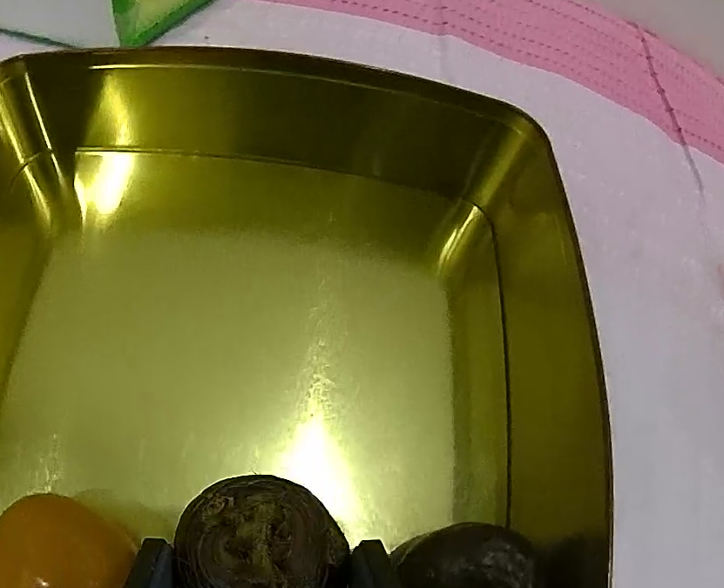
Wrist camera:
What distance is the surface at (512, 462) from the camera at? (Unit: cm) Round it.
15 cm.

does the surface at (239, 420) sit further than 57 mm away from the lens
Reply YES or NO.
YES.

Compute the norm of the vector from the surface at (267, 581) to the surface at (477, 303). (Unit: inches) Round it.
5 in.

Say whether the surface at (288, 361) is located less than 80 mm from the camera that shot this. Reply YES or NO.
NO.

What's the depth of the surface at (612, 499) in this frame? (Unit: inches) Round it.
4 in.

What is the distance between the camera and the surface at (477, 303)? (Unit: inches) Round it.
7 in.

